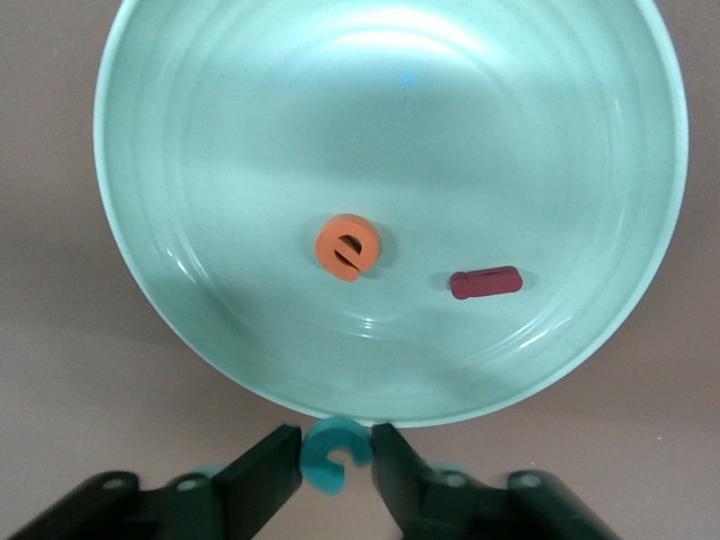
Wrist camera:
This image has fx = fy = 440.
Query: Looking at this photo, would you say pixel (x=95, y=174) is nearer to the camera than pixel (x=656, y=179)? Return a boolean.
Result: False
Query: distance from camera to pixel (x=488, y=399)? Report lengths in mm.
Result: 185 millimeters.
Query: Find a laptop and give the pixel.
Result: Not in view.
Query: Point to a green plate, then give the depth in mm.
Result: (x=224, y=169), 170 millimeters
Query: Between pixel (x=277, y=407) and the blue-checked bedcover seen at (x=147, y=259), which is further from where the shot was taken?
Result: No blue-checked bedcover in view.
